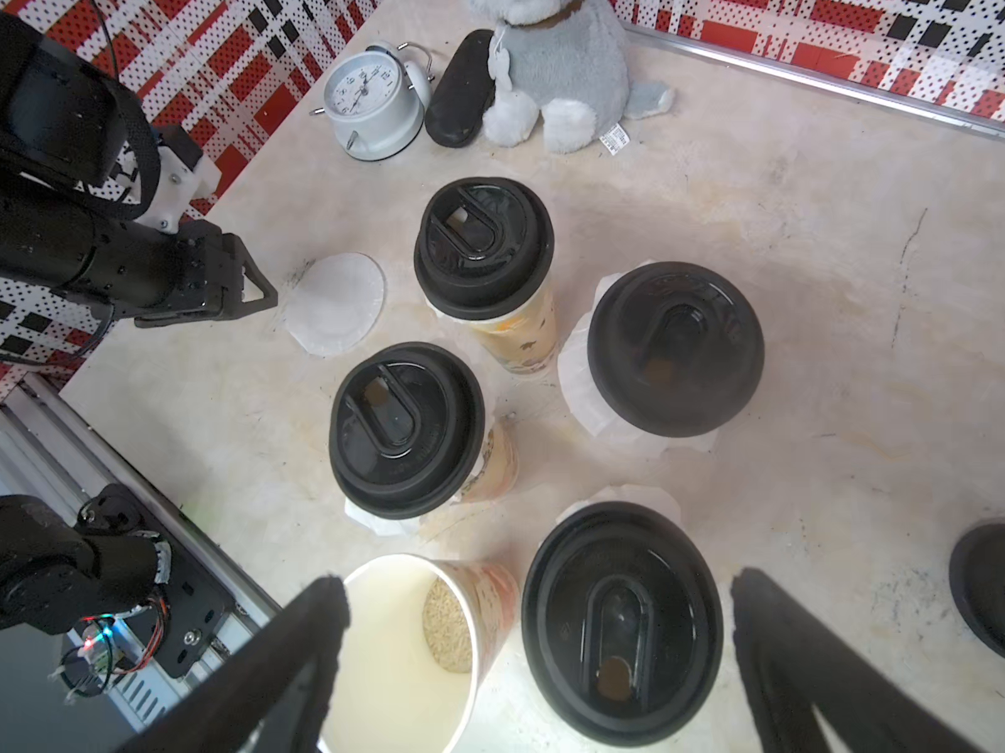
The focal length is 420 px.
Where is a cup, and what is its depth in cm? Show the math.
Location: (485, 239)
Edge pixels: (417, 279), (546, 274)
Span in the image = sqrt((546 - 417)**2 + (279 - 274)**2) = 129 px
Actual span ~ 7.9 cm
Distance from the camera = focal length * actual span / span in the image = 420 * 7.9 / 129 = 25.7 cm
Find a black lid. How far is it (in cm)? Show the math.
Location: (406, 440)
Edge pixels: (331, 424), (481, 437)
Span in the image = sqrt((481 - 331)**2 + (437 - 424)**2) = 151 px
Actual span ~ 8.0 cm
Distance from the camera = focal length * actual span / span in the image = 420 * 8.0 / 151 = 22.3 cm
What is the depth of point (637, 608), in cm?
18.1
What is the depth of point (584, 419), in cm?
22.4
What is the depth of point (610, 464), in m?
0.381
